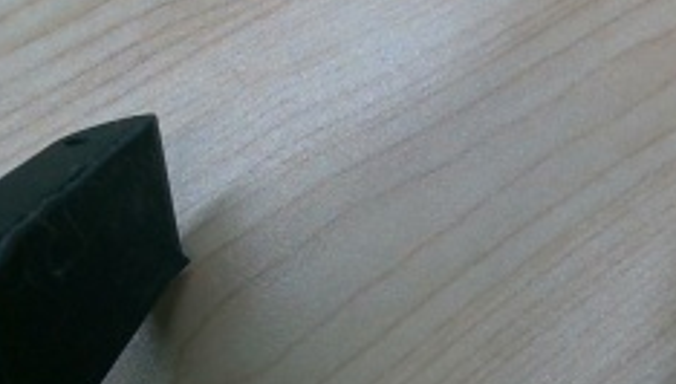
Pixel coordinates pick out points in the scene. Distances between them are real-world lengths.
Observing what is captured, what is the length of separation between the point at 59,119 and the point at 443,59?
0.211 ft

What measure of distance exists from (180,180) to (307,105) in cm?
2.3

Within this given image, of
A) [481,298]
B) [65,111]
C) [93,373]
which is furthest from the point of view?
[65,111]

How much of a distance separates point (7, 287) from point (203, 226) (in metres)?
0.044

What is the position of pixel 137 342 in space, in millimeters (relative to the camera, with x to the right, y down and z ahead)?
(-28, 22, 97)

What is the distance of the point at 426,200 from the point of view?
0.320ft

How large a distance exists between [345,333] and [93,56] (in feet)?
0.213

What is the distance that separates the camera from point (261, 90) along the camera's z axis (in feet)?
0.355

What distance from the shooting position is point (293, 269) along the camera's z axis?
0.097 meters

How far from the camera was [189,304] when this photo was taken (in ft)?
0.321

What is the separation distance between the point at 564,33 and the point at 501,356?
56 mm

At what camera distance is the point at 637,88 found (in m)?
0.099

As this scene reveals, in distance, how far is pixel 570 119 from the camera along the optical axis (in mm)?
98

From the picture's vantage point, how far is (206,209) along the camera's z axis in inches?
4.03

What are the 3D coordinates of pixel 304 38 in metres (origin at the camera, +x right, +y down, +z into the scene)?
(-0.005, -0.027, 0.110)

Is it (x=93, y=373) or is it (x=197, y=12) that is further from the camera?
(x=197, y=12)

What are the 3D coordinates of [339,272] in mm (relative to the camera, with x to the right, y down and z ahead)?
(1, 12, 96)

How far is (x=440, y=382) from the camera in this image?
8.9 cm

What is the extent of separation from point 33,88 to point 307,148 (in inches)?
1.90

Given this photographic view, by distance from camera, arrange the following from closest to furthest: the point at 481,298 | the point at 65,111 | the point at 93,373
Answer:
the point at 93,373 < the point at 481,298 < the point at 65,111

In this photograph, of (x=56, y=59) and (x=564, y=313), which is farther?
(x=56, y=59)

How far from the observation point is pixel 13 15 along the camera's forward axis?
0.120 meters

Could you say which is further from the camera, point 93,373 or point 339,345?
point 339,345
